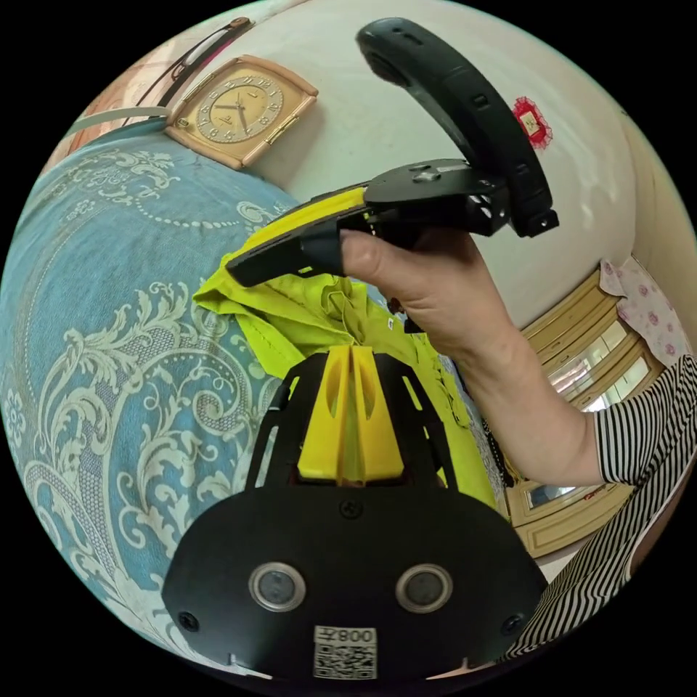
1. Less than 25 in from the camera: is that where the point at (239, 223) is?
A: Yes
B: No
A
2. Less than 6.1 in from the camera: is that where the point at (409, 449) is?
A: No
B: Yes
B
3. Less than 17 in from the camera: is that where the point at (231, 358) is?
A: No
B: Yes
B
